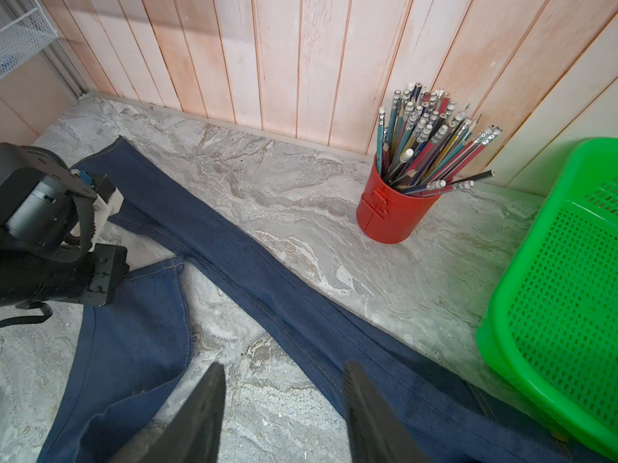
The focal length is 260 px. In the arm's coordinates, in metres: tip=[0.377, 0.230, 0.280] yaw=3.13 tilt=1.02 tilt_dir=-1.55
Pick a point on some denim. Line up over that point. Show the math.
Denim: at (461, 425)
Spot straight below the gripper: (298, 392)
Offset right in the image: about 0.165 m
Offset up in the image: about -0.026 m
Image right, in the arm's axes = (cos(yaw), sin(yaw)) = (cos(3.13), sin(3.13)) = (-1.000, 0.012)
Image up, in the arm's axes = (-sin(yaw), cos(yaw)) = (-0.012, -1.000)
Move = offset right * image right + offset up * image up = 0.165 * (-1.000, 0.012) + (-0.026) * (-0.012, -1.000) = (-0.165, 0.028) m
Target = tip + move = (0.377, 0.230) + (-0.165, 0.028) = (0.212, 0.258) m
Distance to move = sqrt((-0.165)^2 + 0.028^2) = 0.167 m
Lined up before moving (within 0.02 m)? 0.167 >= 0.02, so no
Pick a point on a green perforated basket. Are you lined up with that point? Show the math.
Green perforated basket: at (574, 330)
Spot straight below the gripper: (298, 392)
Offset right in the image: about 0.358 m
Offset up in the image: about 0.067 m
Image right, in the arm's axes = (cos(yaw), sin(yaw)) = (cos(3.13), sin(3.13)) = (-1.000, 0.012)
Image up, in the arm's axes = (-sin(yaw), cos(yaw)) = (-0.012, -1.000)
Move = offset right * image right + offset up * image up = 0.358 * (-1.000, 0.012) + 0.067 * (-0.012, -1.000) = (-0.359, -0.063) m
Target = tip + move = (0.377, 0.230) + (-0.359, -0.063) = (0.018, 0.167) m
Distance to move = sqrt((-0.359)^2 + (-0.063)^2) = 0.364 m
Lined up (within 0.02 m)? 0.364 >= 0.02, so no
